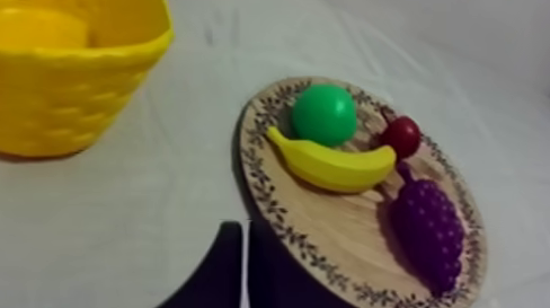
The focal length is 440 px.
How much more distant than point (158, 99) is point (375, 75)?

around 25.0 cm

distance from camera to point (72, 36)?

around 40.5 cm

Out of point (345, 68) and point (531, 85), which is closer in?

point (345, 68)

